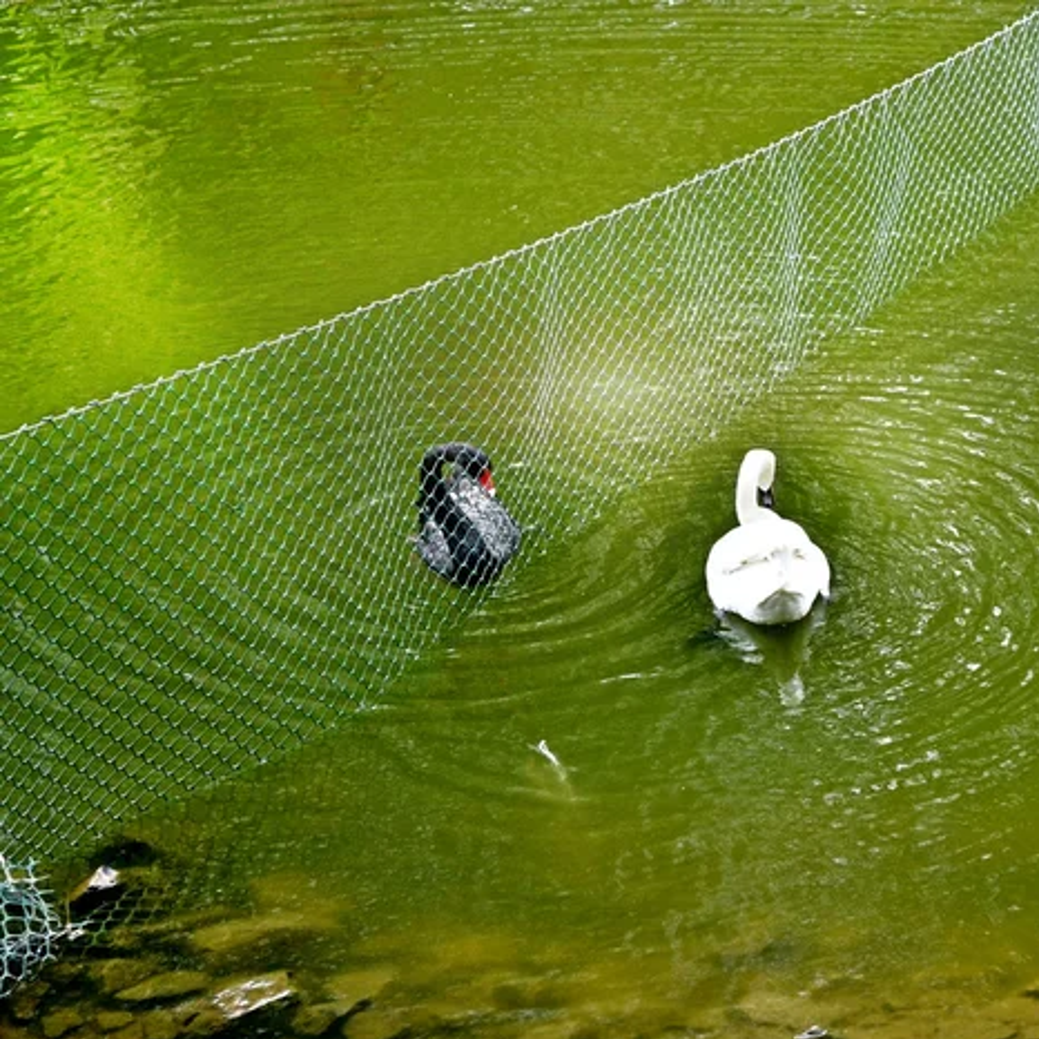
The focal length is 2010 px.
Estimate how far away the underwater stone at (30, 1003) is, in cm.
648.4
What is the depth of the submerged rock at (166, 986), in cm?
652.7
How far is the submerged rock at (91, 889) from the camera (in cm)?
697.3
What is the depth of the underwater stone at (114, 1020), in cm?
638.3
